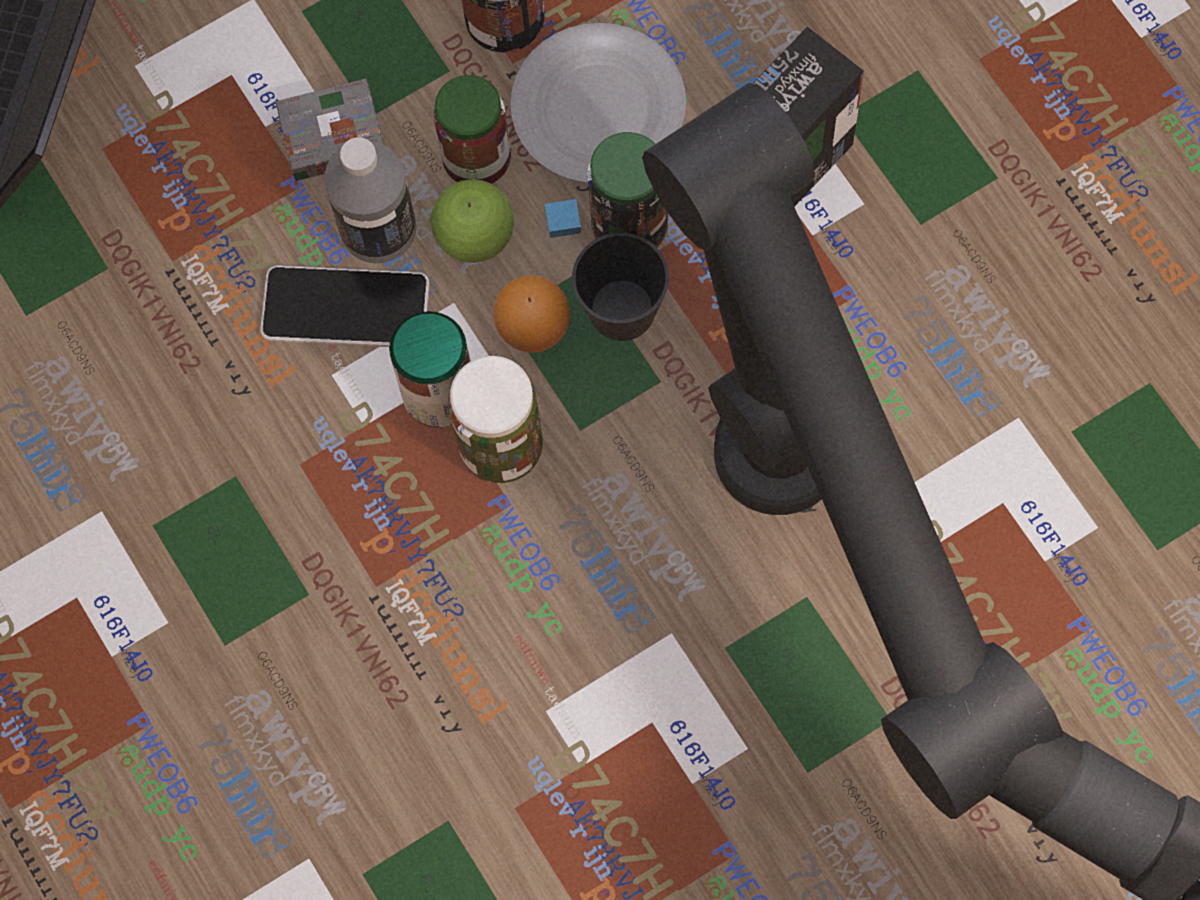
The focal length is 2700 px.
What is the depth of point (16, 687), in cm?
231.9
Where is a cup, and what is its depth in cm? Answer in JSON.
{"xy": [620, 284], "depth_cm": 241.5}
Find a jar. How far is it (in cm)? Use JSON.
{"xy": [496, 419], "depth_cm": 223.8}
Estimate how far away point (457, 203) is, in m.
2.375
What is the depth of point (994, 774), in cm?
183.9
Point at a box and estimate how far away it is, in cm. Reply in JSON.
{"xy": [325, 125], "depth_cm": 244.7}
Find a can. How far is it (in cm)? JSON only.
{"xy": [428, 364], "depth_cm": 227.0}
